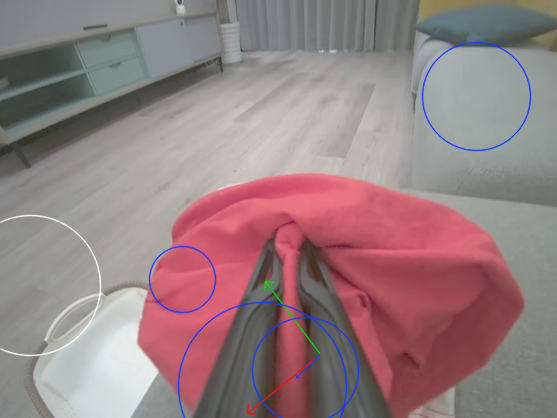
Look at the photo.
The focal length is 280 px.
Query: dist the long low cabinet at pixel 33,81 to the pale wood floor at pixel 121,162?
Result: 0.67 meters.
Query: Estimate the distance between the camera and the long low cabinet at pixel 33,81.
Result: 1.46 meters.
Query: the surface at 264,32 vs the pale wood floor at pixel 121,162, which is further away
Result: The surface at 264,32.
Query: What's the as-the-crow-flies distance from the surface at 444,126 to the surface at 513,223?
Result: 0.41 meters.
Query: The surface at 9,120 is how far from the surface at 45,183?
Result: 0.55 meters.
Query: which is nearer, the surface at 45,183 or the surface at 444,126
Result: The surface at 444,126.
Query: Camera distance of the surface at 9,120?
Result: 1.49 meters.
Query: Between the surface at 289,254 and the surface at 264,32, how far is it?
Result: 4.07 meters.
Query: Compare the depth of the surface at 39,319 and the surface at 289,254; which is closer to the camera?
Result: The surface at 289,254.
